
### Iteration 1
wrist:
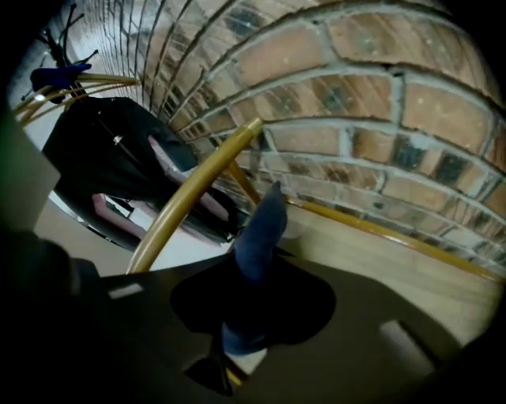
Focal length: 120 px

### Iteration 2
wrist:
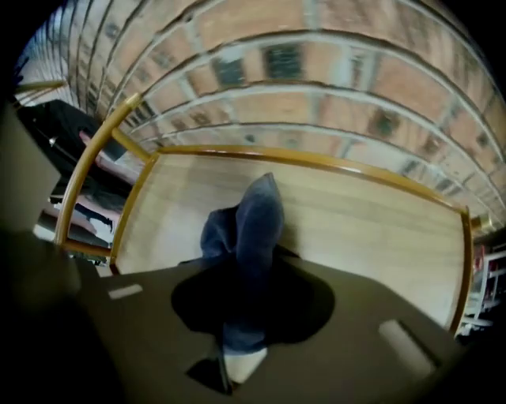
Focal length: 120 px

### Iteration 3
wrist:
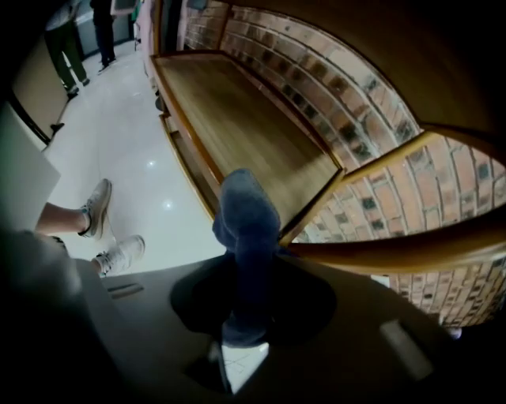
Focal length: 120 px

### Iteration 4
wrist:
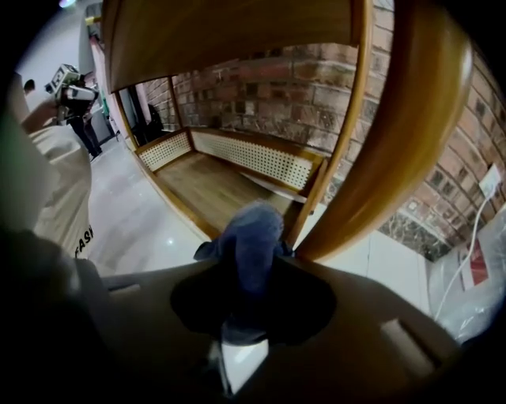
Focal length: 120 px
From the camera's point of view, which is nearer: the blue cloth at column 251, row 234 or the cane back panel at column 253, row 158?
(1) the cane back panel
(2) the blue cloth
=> 2
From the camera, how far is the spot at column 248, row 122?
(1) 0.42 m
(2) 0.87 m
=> 1
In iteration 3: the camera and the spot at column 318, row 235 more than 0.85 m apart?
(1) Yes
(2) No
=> 2
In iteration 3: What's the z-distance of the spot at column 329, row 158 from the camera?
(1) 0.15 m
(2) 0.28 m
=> 2
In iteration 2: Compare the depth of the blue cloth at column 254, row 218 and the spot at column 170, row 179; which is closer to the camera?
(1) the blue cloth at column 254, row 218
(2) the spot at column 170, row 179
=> 1
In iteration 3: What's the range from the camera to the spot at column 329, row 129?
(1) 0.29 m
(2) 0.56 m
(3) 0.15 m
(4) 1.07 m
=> 1
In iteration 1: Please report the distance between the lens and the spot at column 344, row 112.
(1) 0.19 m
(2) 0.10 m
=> 2
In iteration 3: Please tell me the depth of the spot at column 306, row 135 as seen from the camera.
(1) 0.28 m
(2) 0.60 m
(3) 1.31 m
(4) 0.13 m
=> 1
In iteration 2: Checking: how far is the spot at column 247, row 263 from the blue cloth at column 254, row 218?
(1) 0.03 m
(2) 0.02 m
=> 1
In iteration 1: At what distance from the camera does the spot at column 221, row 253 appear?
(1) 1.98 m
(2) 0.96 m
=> 2
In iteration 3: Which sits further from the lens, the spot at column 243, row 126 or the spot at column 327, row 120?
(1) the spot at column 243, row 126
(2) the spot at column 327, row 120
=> 2
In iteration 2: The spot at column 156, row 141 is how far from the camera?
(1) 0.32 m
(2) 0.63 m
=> 1
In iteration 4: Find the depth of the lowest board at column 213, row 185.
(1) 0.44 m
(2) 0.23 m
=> 1
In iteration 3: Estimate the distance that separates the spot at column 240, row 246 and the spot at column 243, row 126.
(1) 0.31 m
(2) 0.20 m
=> 2
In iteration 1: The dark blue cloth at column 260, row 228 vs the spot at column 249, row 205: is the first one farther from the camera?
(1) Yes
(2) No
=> 2
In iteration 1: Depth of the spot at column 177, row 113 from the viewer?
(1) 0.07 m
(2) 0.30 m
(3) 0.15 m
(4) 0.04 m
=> 2
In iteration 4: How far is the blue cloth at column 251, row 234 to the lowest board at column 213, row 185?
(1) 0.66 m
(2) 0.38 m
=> 2
